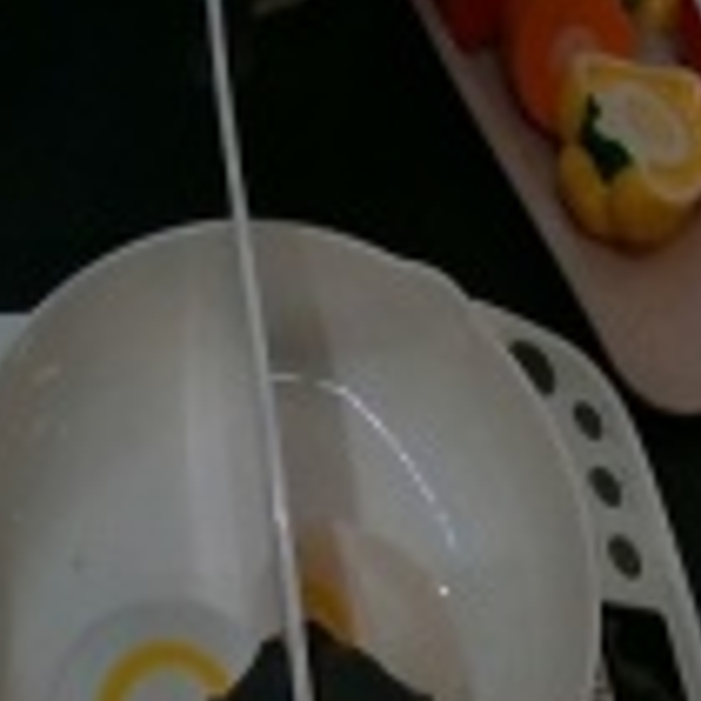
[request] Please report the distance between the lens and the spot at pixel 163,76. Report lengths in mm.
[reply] ~359 millimetres
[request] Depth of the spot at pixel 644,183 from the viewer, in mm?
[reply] ~326 millimetres
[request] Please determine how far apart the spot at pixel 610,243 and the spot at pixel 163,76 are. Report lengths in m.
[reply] ~0.152 metres
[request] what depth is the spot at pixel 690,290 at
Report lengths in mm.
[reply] ~334 millimetres
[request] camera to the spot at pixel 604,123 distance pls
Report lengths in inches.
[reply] ~13.1 inches
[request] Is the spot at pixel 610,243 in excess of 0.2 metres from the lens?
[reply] yes
